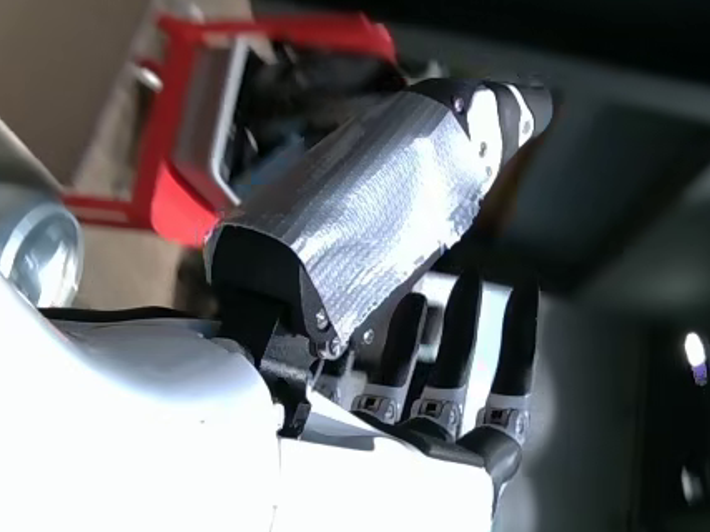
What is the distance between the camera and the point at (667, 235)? 3.82 meters
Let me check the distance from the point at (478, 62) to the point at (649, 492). 3.61 meters
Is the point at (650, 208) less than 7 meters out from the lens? yep
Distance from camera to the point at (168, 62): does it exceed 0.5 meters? yep
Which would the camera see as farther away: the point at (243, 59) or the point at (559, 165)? the point at (559, 165)
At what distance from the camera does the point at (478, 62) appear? 2.91 meters
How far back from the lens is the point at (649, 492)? 4.76 meters
